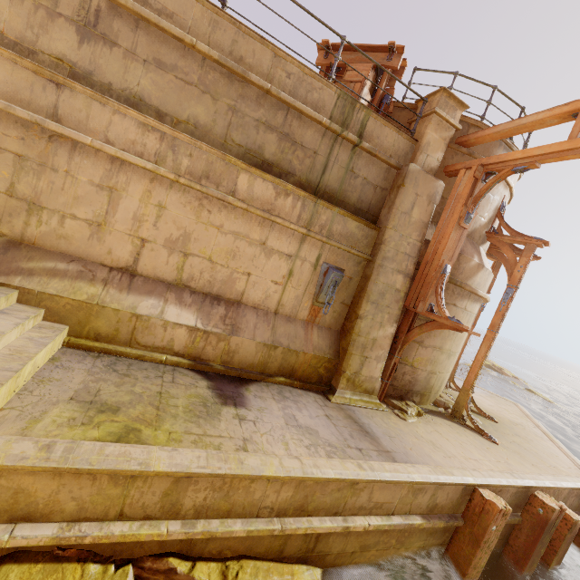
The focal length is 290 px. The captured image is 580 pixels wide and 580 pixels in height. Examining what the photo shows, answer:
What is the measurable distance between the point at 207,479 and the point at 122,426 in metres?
1.16

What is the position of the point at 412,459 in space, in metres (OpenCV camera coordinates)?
(2.08, 2.88, 4.91)

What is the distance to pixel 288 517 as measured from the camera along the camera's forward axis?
373 cm

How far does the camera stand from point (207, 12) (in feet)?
15.5

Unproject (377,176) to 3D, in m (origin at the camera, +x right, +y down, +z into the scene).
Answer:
(1.93, -2.51, 6.39)

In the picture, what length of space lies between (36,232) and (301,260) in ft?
14.6

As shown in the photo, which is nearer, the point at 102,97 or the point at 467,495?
the point at 102,97

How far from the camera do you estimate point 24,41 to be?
162 inches

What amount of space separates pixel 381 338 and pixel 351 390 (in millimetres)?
1328

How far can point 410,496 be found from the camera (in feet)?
14.6

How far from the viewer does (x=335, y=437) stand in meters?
4.75

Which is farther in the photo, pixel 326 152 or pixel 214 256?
pixel 326 152

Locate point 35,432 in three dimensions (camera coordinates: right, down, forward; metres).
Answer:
(-2.53, 1.42, 2.88)

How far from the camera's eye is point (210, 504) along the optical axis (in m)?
3.30

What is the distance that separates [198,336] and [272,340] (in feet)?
4.72

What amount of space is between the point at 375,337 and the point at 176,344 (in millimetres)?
4119

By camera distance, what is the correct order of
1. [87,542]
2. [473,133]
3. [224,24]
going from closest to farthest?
1. [87,542]
2. [224,24]
3. [473,133]

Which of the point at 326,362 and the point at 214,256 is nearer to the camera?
the point at 214,256

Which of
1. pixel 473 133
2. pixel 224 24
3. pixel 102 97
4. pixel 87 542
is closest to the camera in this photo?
pixel 87 542

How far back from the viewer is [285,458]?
3.77 metres

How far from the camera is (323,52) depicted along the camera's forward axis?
25.1ft

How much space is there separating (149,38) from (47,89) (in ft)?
5.60

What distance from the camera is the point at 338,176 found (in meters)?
6.10
